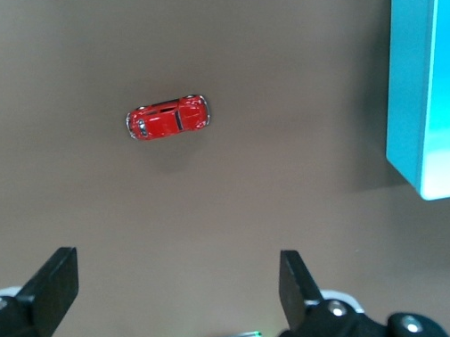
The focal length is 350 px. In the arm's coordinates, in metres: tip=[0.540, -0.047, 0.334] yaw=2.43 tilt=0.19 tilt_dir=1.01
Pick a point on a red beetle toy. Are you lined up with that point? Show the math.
Red beetle toy: pixel (167, 118)
Going straight down, the gripper lands at: (186, 107)
Gap right in the image ≈ -0.025 m
Gap up in the image ≈ -0.012 m
Image right, in the arm's axes = (cos(yaw), sin(yaw)) = (cos(2.43), sin(2.43)) = (-0.757, 0.653)
Image up, in the arm's axes = (-sin(yaw), cos(yaw)) = (-0.653, -0.757)
Move = gap right × image right + gap up × image up = -0.025 × (-0.757, 0.653) + (-0.012) × (-0.653, -0.757) = (0.027, -0.007) m
New position = tip + move = (0.540, -0.047) + (0.027, -0.007) = (0.567, -0.054) m
Length of the move = √(0.027² + (-0.007)²) = 0.028 m
Lined up (within 0.02 m)? 0.028 ≥ 0.02, so no
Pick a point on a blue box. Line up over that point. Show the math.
Blue box: pixel (413, 66)
Going straight down, the gripper lands at: (186, 107)
Gap right in the image ≈ 0.273 m
Gap up in the image ≈ 0.053 m
Image right, in the arm's axes = (cos(yaw), sin(yaw)) = (cos(2.43), sin(2.43)) = (-0.757, 0.653)
Image up, in the arm's axes = (-sin(yaw), cos(yaw)) = (-0.653, -0.757)
Move = gap right × image right + gap up × image up = 0.273 × (-0.757, 0.653) + 0.053 × (-0.653, -0.757) = (-0.241, 0.138) m
New position = tip + move = (0.540, -0.047) + (-0.241, 0.138) = (0.299, 0.091) m
Length of the move = √((-0.241)² + 0.138²) = 0.278 m
Lined up before moving (within 0.02 m)? 0.278 ≥ 0.02, so no
